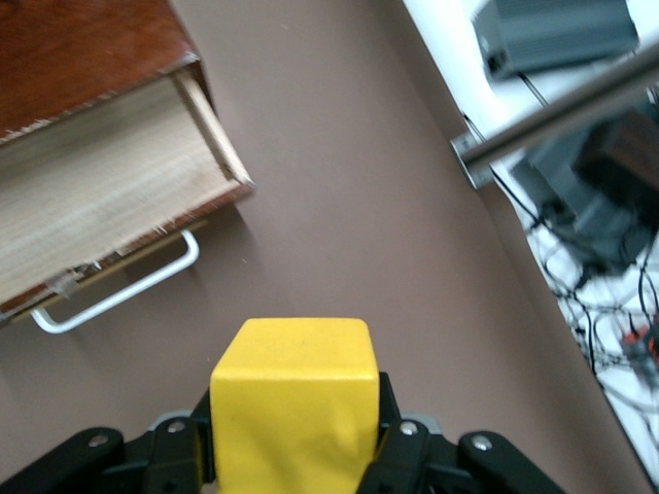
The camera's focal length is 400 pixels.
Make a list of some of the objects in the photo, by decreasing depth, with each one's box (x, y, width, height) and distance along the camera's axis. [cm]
black cable: [592, 314, 38, 54], 64.0 cm
gray metal box: [512, 128, 143, 147], 60.1 cm
gray metal box: [473, 0, 165, 79], 58.4 cm
brown wooden drawer cabinet: [0, 0, 252, 322], 42.5 cm
metal pole: [456, 42, 203, 146], 40.7 cm

